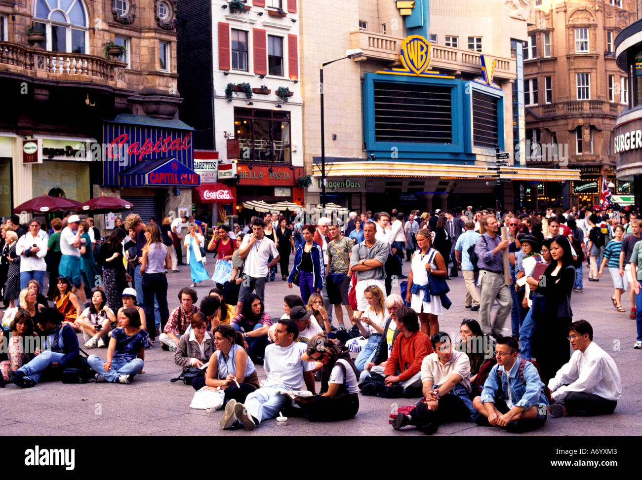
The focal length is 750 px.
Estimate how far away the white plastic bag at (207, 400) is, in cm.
795.7
